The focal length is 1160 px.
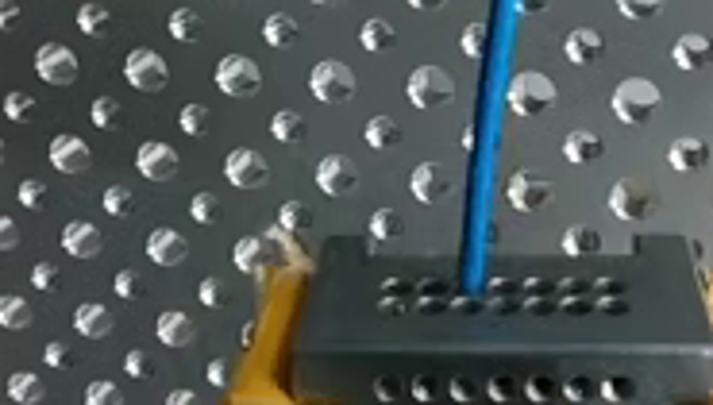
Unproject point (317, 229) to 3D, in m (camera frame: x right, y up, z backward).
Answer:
(-0.008, -0.006, -0.245)

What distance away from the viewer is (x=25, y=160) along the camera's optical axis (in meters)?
0.261

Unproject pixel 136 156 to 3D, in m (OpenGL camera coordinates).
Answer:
(-0.046, 0.010, -0.251)

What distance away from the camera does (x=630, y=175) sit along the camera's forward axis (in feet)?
0.716

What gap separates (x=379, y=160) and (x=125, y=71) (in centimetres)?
5.6

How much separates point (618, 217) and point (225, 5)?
3.46 inches

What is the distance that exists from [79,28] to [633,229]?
0.120 meters

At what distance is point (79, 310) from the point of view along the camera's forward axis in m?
0.273

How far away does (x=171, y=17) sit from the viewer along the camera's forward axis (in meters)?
0.236

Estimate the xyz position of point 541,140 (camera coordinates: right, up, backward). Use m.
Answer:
(0.036, 0.012, -0.221)

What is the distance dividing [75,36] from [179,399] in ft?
0.285

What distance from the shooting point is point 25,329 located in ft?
0.920

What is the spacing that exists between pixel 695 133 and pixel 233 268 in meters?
0.103

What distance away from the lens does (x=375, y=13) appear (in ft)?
0.728

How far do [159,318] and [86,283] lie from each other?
0.018 m

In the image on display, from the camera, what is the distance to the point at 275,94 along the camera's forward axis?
0.236 metres

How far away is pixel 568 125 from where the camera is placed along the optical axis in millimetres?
218

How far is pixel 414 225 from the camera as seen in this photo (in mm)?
238
